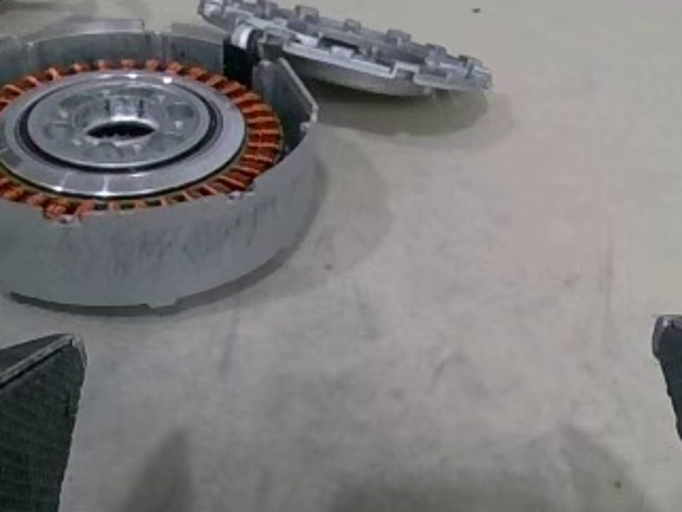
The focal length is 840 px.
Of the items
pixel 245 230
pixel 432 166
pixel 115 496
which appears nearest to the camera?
pixel 115 496

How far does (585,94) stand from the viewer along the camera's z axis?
10.50 inches

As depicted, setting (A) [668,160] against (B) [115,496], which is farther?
(A) [668,160]

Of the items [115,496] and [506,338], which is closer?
[115,496]

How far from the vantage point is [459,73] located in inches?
9.46

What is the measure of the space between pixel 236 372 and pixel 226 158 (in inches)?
2.01

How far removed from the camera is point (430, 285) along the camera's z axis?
18.7 centimetres

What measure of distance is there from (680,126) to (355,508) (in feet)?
0.57

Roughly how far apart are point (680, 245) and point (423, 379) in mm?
84

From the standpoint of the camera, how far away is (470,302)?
0.605 ft

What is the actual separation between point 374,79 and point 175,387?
0.352 feet

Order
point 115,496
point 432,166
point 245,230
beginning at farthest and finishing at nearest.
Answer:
1. point 432,166
2. point 245,230
3. point 115,496

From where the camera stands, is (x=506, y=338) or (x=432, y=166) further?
(x=432, y=166)

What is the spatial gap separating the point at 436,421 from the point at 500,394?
0.60 inches

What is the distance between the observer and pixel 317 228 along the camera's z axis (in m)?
0.20

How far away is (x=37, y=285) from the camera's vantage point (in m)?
0.17

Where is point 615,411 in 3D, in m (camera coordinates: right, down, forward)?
(0.053, 0.030, 0.162)

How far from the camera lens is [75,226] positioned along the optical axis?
15.7 centimetres

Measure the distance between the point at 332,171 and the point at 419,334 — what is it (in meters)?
0.06

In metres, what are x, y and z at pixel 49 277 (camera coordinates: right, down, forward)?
(-0.058, 0.004, 0.164)

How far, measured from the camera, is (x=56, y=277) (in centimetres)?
16.4

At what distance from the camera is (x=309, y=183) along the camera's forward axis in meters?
0.19

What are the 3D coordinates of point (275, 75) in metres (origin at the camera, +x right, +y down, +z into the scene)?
(-0.017, -0.046, 0.215)
